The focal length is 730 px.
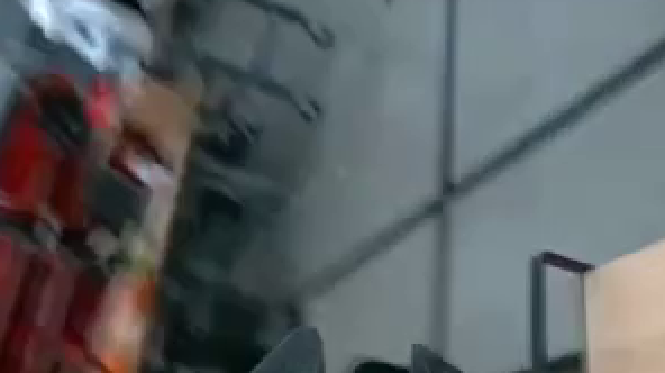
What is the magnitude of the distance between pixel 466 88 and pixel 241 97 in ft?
6.674

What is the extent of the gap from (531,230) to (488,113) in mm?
524

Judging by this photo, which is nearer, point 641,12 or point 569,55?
point 641,12

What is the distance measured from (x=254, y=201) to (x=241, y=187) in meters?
0.104

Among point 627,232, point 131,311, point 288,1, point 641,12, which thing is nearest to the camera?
point 627,232

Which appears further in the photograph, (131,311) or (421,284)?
(131,311)

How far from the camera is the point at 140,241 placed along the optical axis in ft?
11.096

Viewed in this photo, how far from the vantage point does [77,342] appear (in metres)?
3.806

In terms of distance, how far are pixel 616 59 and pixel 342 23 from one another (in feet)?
7.191

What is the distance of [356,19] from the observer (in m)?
3.781

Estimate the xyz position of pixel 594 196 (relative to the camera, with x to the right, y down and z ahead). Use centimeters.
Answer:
(64.0, 2.8, 184.3)

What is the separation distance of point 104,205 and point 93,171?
267 mm

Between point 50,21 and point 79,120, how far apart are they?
1132 millimetres

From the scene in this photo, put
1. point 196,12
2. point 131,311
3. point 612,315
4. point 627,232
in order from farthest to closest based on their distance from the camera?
1. point 196,12
2. point 131,311
3. point 627,232
4. point 612,315

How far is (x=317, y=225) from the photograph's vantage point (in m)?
3.312

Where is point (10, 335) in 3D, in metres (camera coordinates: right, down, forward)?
(-1.796, 0.830, 3.892)

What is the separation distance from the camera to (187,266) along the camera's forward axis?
3.662 m

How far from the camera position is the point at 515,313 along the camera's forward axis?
194.0 cm

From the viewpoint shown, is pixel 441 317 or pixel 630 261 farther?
pixel 441 317

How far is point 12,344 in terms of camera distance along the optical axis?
153.26 inches

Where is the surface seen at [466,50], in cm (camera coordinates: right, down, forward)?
(47.0, -48.1, 268.1)

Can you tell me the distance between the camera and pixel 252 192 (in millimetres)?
3976

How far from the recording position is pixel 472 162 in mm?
2368
